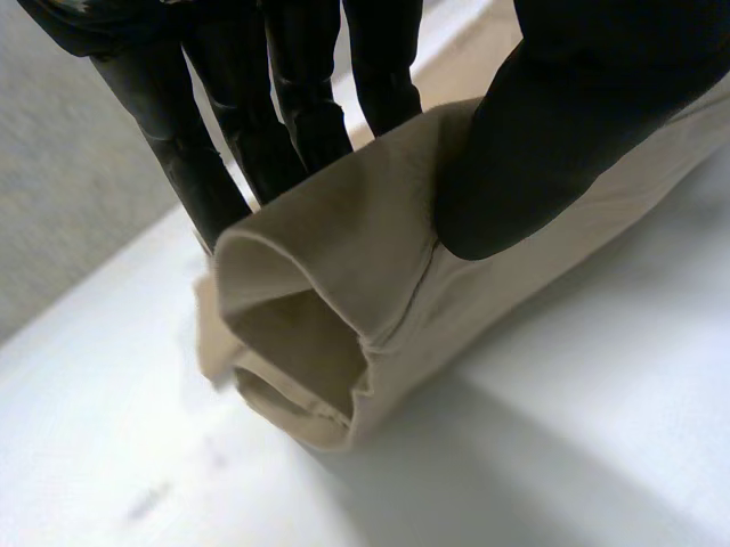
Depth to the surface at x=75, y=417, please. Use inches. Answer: Its depth is about 15 in.
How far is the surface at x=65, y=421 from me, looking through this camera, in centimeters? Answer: I'd estimate 37 cm.
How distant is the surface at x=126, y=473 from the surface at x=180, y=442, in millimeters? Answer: About 42 mm, straight-line.
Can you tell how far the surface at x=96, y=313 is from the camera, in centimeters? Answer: Maybe 55 cm.
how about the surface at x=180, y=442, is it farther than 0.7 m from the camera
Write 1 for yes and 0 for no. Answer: 0
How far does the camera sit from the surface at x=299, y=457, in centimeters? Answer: Maybe 23 cm.
